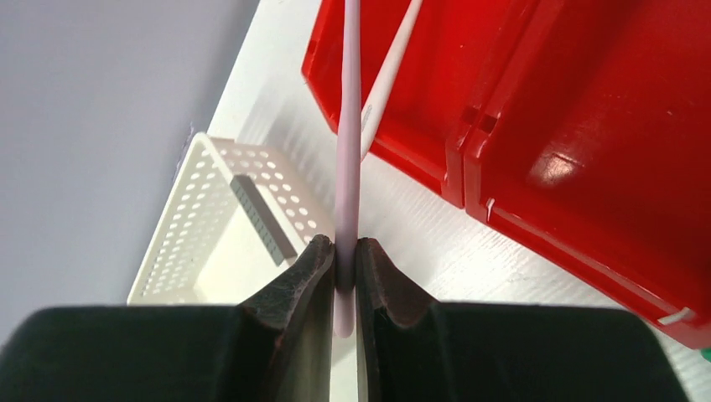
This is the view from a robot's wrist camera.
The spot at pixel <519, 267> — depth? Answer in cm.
23.5
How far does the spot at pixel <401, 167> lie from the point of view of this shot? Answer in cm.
24.3
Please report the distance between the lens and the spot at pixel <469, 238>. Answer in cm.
25.4
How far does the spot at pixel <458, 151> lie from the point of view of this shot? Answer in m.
0.172
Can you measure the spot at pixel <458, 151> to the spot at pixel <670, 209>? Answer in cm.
11.7
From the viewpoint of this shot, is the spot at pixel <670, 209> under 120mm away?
Nope.
